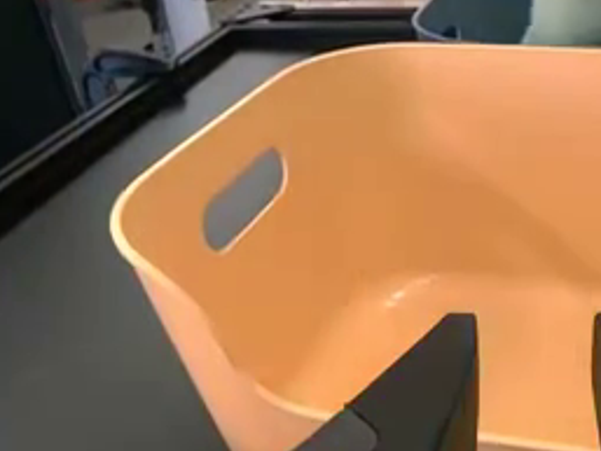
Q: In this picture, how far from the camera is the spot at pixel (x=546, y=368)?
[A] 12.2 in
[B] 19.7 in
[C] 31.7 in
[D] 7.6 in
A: A
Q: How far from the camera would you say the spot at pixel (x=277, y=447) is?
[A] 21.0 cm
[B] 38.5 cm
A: A
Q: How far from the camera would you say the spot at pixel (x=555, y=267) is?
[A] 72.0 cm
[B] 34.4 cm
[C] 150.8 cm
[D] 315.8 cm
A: B
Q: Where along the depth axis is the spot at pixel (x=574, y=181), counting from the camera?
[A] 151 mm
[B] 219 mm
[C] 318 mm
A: C
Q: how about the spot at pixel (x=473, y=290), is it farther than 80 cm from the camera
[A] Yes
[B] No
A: B
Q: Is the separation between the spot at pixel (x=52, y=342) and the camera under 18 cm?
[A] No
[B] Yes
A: A
